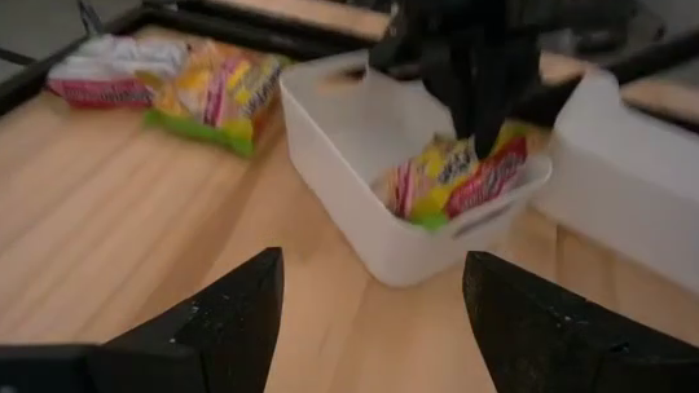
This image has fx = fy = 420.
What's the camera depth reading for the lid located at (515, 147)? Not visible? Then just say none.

none

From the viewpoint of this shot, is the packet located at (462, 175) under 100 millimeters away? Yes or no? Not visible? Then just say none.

no

